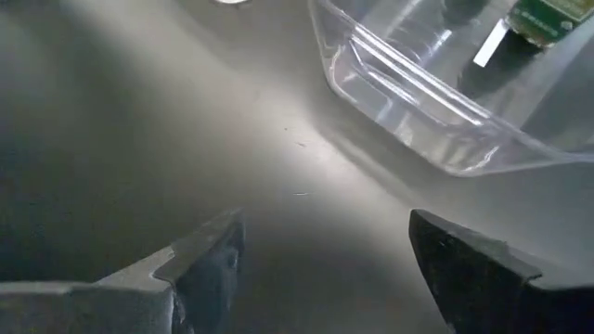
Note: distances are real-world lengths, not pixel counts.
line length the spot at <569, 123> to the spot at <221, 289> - 26.6 centimetres.
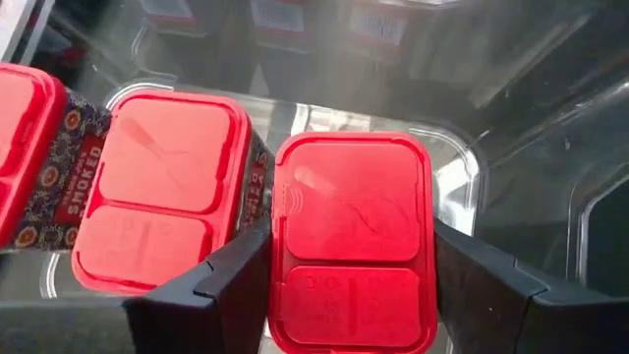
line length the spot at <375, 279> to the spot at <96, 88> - 21.6 centimetres.
